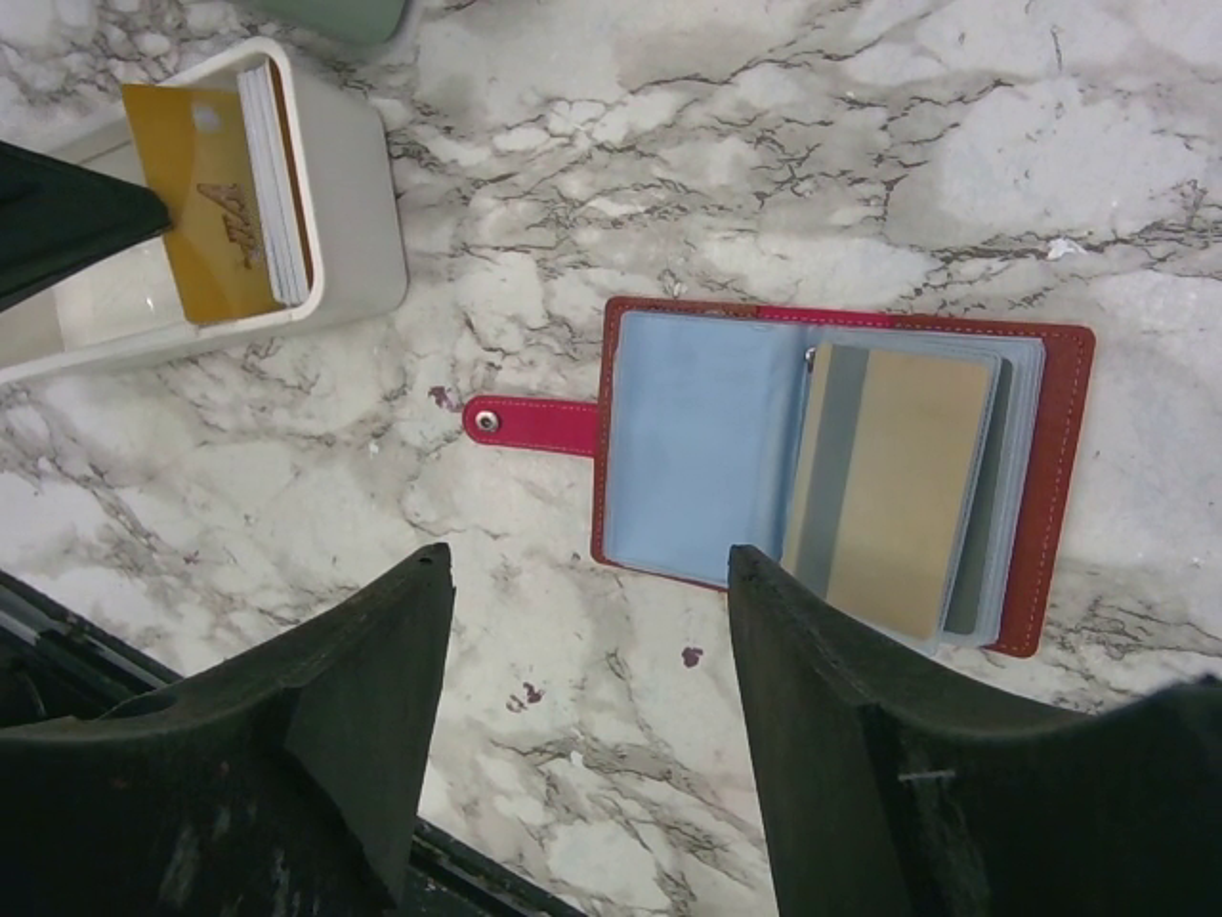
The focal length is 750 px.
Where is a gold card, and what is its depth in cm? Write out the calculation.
Position in the image: (188, 132)
Edge pixels: (179, 88), (223, 319)
Span in pixels = √((223 − 179)² + (319 − 88)²) = 235 px
True span ≈ 8.7 cm
Depth = focal length × true span / span in pixels = 750 × 8.7 / 235 = 27.8 cm
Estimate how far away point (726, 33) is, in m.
0.25
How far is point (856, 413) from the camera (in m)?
0.24
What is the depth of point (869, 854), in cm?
6.5
